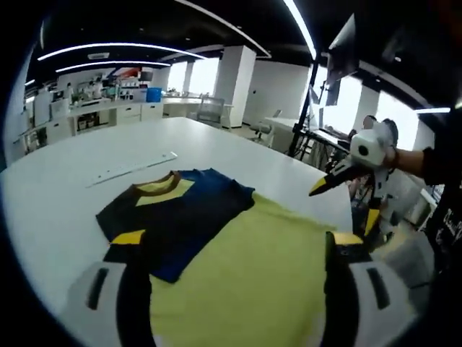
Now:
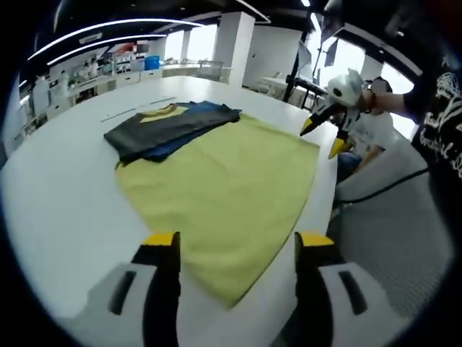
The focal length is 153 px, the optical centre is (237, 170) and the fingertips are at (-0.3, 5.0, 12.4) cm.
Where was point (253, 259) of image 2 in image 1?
out of view
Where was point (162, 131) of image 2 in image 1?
[165, 228]
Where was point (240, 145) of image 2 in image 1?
[258, 252]
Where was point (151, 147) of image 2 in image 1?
[157, 259]
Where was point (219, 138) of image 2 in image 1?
[235, 239]
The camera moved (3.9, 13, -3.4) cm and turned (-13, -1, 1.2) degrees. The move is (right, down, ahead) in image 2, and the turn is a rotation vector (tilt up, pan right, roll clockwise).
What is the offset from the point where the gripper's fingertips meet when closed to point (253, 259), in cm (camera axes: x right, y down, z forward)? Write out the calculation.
In image 1: out of view, so can't triangulate
Depth by eye ≈ 13.2 cm
Right of the camera ≈ 1.6 cm
Down from the camera ≈ 8.8 cm
From the fingertips = (right, down, depth) - fingertips = (1.6, 8.8, 13.2) - (-0.3, 5.0, 12.4) = (1.9, 3.8, 0.8) cm
Is that point where the fingertips would close? no
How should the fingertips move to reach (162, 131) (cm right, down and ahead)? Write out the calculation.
In image 1: (165, 228)
Lens distortion: too large to triangulate
Depth by eye ≈ 28.6 cm
Right of the camera ≈ -15.6 cm
Down from the camera ≈ -8.3 cm
From the fingertips = (right, down, depth) - fingertips = (-15.6, -8.3, 28.6) - (-0.3, 5.0, 12.4) = (-15.3, -13.3, 16.2) cm
Is that point where the fingertips would close? no
